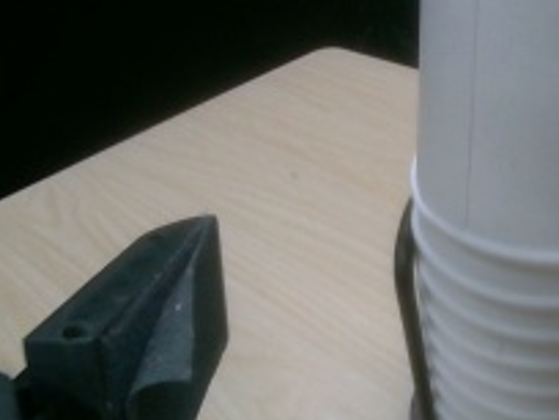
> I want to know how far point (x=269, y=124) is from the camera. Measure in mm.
561mm
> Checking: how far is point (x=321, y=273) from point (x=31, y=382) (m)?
0.320m
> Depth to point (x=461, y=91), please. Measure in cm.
14.7cm
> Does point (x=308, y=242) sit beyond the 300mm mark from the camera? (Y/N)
Y
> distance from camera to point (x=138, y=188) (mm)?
522mm
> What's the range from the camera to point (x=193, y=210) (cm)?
47.7cm
